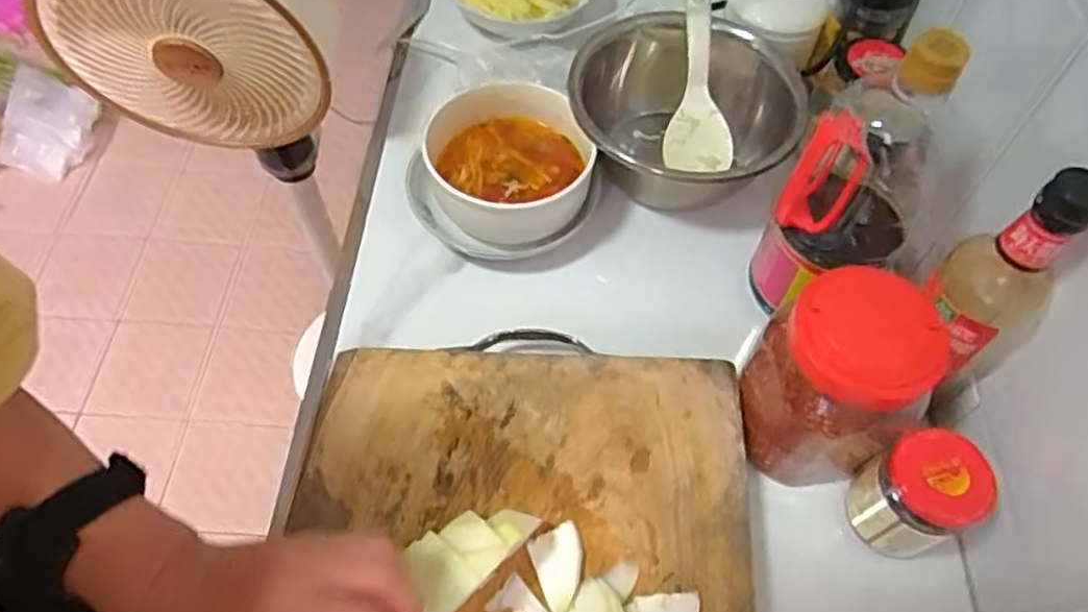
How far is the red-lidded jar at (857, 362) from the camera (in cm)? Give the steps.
Endpoints: (846, 266), (846, 479)
Actual span ~ 15.0 cm
Span in pixels = 479 - 266 = 213 px
Focal length ~ 710 px
Distance = focal length * actual span / span in pixels = 710 * 15.0 / 213 = 50.0 cm
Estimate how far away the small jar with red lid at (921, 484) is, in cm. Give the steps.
Endpoints: (850, 529), (986, 456)
Actual span ~ 10.8 cm
Span in pixels = sqrt((986 - 850)**2 + (529 - 456)**2) = 154 px
Distance = focal length * actual span / span in pixels = 710 * 10.8 / 154 = 49.8 cm
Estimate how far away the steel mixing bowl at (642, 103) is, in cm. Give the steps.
Endpoints: (570, 108), (807, 108)
Actual span ~ 22.5 cm
Span in pixels = 807 - 570 = 237 px
Distance = focal length * actual span / span in pixels = 710 * 22.5 / 237 = 67.4 cm
